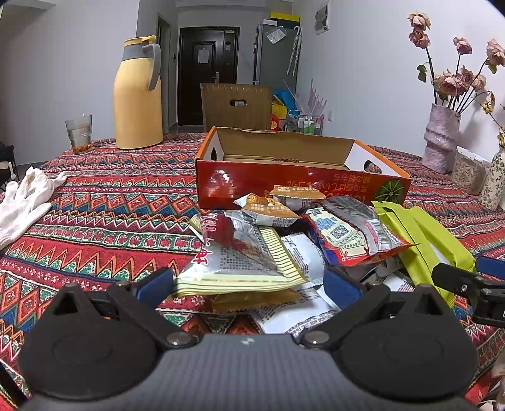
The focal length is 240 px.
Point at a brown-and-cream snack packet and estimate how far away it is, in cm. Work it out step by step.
Location: (265, 211)
Opposite edges: (237, 204), (296, 220)
Apparent size = √((296 - 237)² + (220 - 204)²) = 61 px
True size ≈ 6.5 cm
Distance from the camera = focal length × true size / apparent size = 240 × 6.5 / 61 = 25.6 cm
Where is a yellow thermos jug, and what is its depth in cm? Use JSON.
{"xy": [137, 84], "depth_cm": 47.9}
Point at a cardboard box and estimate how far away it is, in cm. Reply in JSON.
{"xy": [237, 163], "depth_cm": 28.3}
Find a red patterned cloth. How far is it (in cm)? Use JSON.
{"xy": [116, 221], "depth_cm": 27.7}
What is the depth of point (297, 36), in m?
2.407
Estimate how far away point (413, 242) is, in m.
0.198
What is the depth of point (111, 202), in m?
0.317
